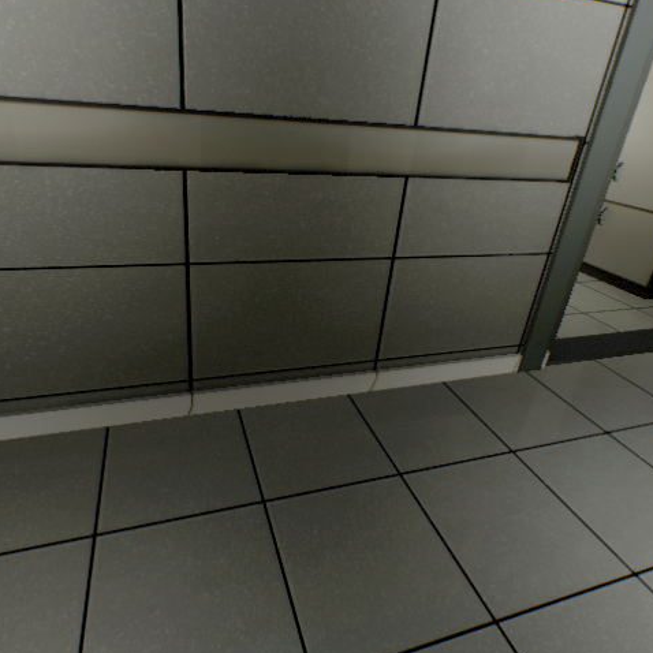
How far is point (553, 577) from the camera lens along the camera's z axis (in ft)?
4.50

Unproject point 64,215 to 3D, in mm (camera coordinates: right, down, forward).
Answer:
(-813, -348, 1283)

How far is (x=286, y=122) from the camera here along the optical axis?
1.34 m

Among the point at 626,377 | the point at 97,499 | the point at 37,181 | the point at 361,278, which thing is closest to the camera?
the point at 37,181

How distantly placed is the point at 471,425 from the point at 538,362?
70 cm

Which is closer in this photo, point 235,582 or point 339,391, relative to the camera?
point 235,582

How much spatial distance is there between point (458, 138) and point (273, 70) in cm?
72

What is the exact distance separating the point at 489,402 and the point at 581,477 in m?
0.46

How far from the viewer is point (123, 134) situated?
1.20m

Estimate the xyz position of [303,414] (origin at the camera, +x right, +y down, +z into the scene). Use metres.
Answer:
(-0.10, 0.36, 1.86)

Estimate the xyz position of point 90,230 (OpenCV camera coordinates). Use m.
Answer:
(-0.75, -0.31, 1.33)

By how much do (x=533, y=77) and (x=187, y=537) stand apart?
1981 millimetres

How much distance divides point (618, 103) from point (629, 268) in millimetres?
2155

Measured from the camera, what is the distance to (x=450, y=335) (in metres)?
2.10

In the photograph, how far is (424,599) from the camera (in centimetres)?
126

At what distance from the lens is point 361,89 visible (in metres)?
1.42

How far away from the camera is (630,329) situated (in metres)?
2.99

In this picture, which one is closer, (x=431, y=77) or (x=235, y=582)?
(x=235, y=582)

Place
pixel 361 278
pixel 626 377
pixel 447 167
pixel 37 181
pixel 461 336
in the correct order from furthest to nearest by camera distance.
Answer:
pixel 626 377, pixel 461 336, pixel 361 278, pixel 447 167, pixel 37 181

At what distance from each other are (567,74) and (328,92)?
98 centimetres

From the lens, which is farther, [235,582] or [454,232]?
[454,232]

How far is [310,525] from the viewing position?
4.63ft

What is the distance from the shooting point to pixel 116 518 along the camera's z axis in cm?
134
